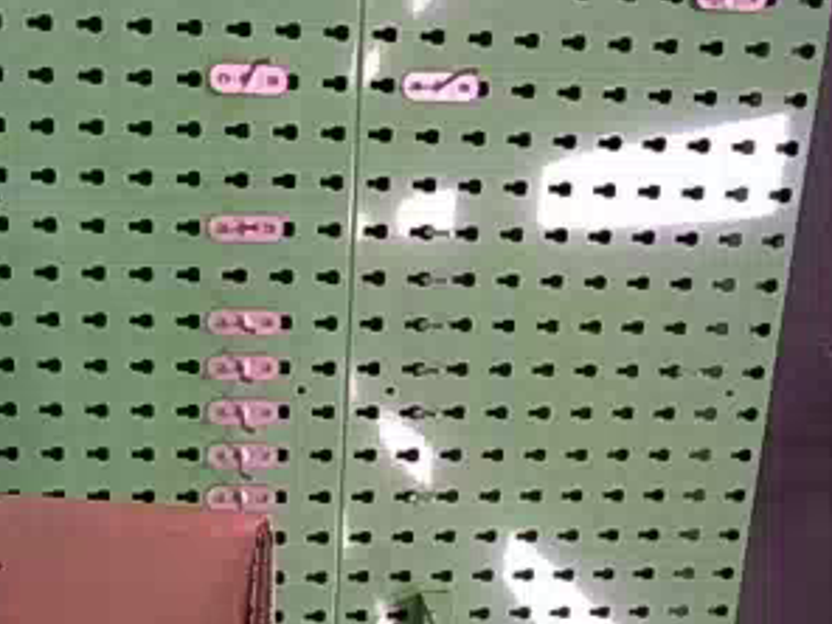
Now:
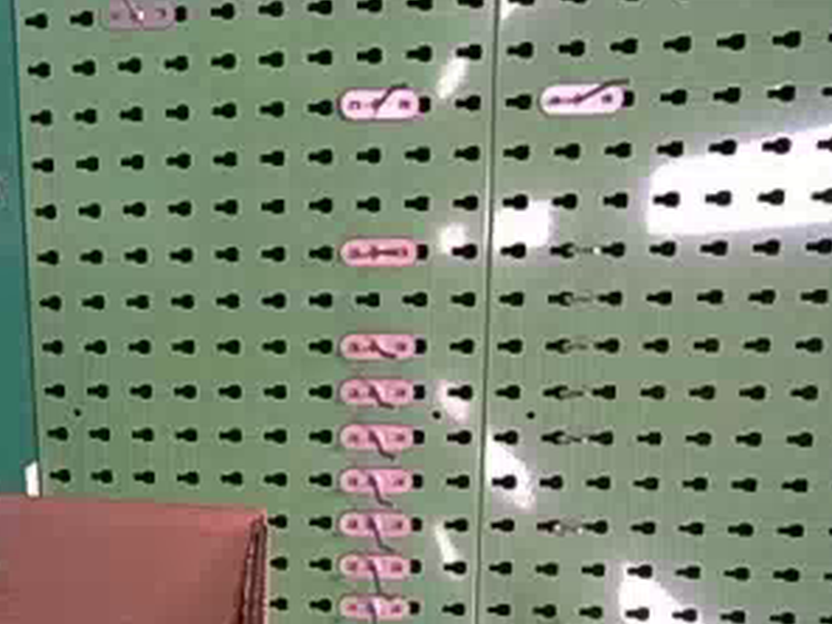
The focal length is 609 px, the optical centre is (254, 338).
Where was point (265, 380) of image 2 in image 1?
[131, 355]
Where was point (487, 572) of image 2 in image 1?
[348, 541]
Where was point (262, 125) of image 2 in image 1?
[129, 92]
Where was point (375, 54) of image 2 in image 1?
[244, 28]
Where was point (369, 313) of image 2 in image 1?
[236, 289]
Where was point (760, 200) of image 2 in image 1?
[595, 193]
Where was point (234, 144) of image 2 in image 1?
[101, 111]
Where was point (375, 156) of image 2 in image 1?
[243, 131]
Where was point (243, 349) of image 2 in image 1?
[109, 323]
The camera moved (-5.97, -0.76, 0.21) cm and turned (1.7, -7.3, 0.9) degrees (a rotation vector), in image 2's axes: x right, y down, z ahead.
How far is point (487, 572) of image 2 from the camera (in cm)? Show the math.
Same point in image 1: (348, 541)
Lens distortion: small
Corrected for the turn = (348, 541) rotated by (-1.7, 7.3, -0.9) degrees = (434, 565)
Parallax in x = 434 - 487 = -53 px
Pixels from centre = 434 - 254 = 180 px
Depth = (focal length * move right - pixels from centre * move ahead) / parallax = (609 * (-5.97) - 180 * 0.21) / (-53) = (-3635.73 - 37.8) / (-53) = -3673.53 / (-53) = 69.3 cm
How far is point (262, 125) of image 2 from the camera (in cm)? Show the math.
Same point in image 1: (129, 92)
Lens distortion: small
Corrected for the turn = (129, 92) rotated by (-1.7, 7.3, -0.9) degrees = (206, 118)
Parallax in x = 206 - 262 = -56 px
Pixels from centre = 206 - 254 = -48 px
Depth = (focal length * move right - pixels from centre * move ahead) / parallax = (609 * (-5.97) - (-48) * 0.21) / (-56) = (-3635.73 - (-10.08)) / (-56) = -3625.65 / (-56) = 64.7 cm
